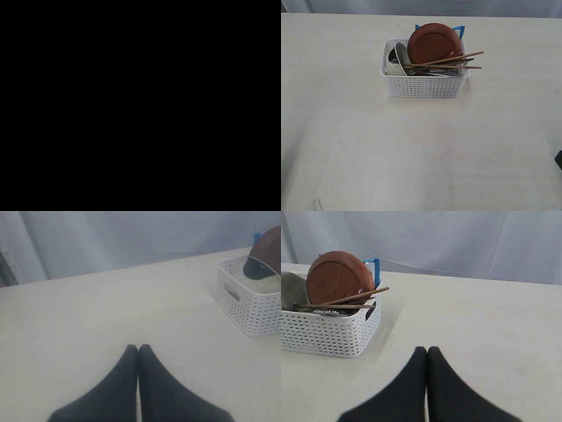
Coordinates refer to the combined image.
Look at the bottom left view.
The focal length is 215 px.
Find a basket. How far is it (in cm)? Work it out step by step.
Pixel: (251, 305)
Endpoints: (248, 256), (248, 335)
Size in pixels = 335 - 256 = 79 px
Actual size ≈ 13.9 cm
Depth = focal length · actual size / size in pixels = 215 · 13.9 / 79 = 37.8 cm
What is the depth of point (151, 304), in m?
0.480
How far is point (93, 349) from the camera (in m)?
0.383
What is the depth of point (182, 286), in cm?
53.1
